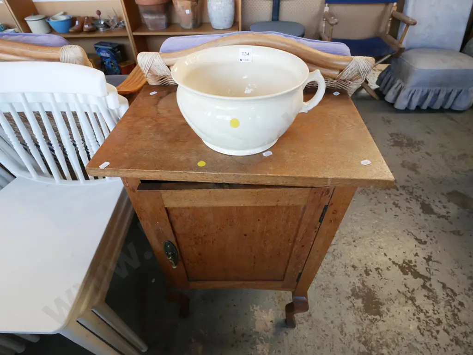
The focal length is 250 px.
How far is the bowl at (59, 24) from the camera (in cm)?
195.8
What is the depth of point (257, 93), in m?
0.421
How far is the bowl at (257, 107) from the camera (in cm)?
48.8
